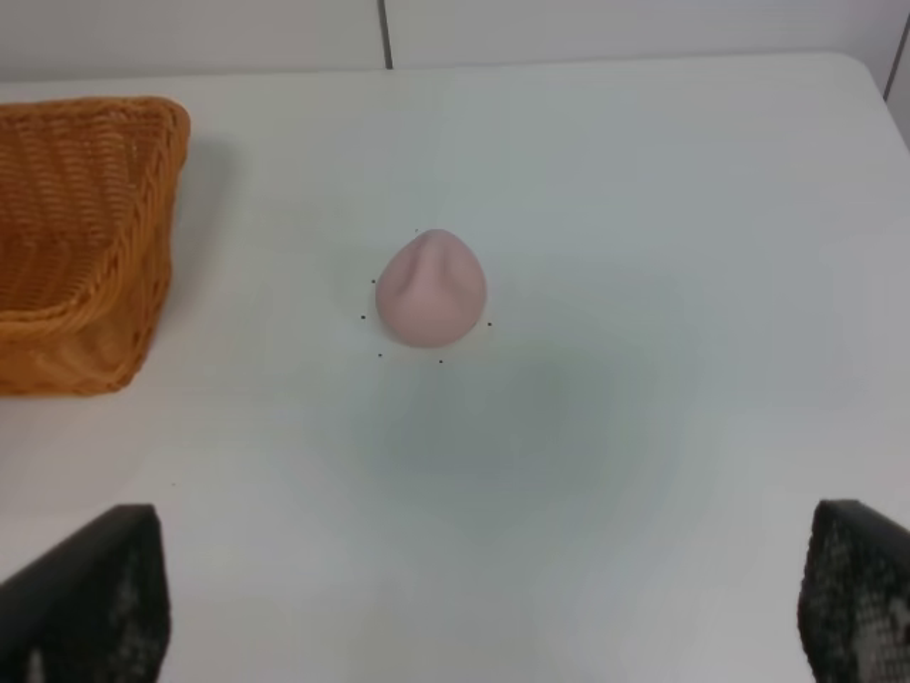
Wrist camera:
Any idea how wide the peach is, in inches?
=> About 2.7 inches across.
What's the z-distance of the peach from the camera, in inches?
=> It's roughly 19.0 inches from the lens.
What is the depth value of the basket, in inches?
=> Estimated at 22.0 inches.
